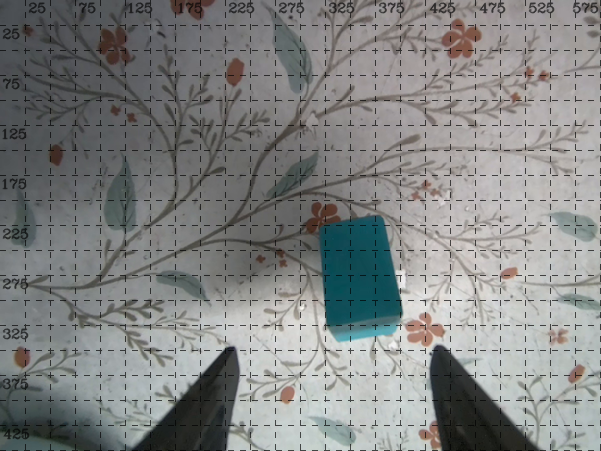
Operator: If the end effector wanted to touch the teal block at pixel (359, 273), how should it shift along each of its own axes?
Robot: 1.2 centimetres right; 1.4 centimetres up; 2.8 centimetres forward.
